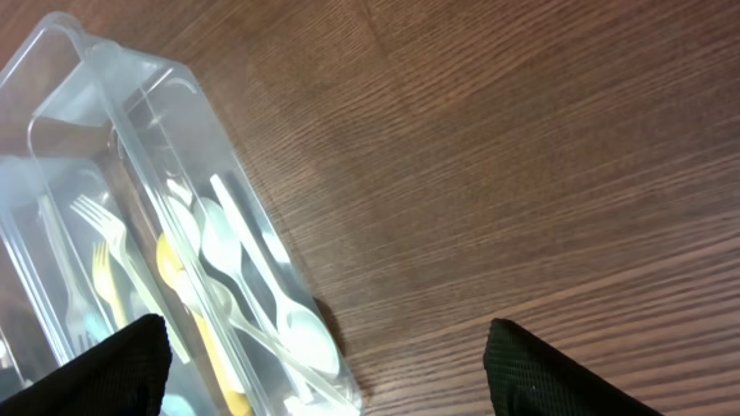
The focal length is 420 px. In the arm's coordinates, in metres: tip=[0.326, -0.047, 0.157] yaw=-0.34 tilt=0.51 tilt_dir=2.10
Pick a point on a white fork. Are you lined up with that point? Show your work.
White fork: at (97, 216)
Where the gripper would land: (437, 215)
Gap right in the picture ~ -0.299 m
Gap up in the picture ~ -0.026 m
Picture right, in the arm's axes = (cos(yaw), sin(yaw)) = (cos(-0.34), sin(-0.34)) = (0.943, -0.333)
Picture up, in the arm's axes = (-sin(yaw), cos(yaw)) = (0.333, 0.943)
Move = gap right * picture right + gap up * picture up = -0.299 * (0.943, -0.333) + (-0.026) * (0.333, 0.943) = (-0.291, 0.075) m
Goal = tip + move = (0.326, -0.047) + (-0.291, 0.075) = (0.035, 0.028) m
Distance to move = sqrt((-0.291)**2 + 0.075**2) = 0.301 m
Lined up (within 0.02 m)? 0.301 >= 0.02, so no
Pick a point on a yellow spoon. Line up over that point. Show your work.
Yellow spoon: at (172, 270)
Where the gripper would land: (437, 215)
Gap right in the picture ~ -0.207 m
Gap up in the picture ~ -0.062 m
Picture right, in the arm's axes = (cos(yaw), sin(yaw)) = (cos(-0.34), sin(-0.34)) = (0.943, -0.333)
Picture up, in the arm's axes = (-sin(yaw), cos(yaw)) = (0.333, 0.943)
Move = gap right * picture right + gap up * picture up = -0.207 * (0.943, -0.333) + (-0.062) * (0.333, 0.943) = (-0.216, 0.010) m
Goal = tip + move = (0.326, -0.047) + (-0.216, 0.010) = (0.110, -0.037) m
Distance to move = sqrt((-0.216)**2 + 0.010**2) = 0.216 m
Lined up already (within 0.02 m)? 0.216 >= 0.02, so no
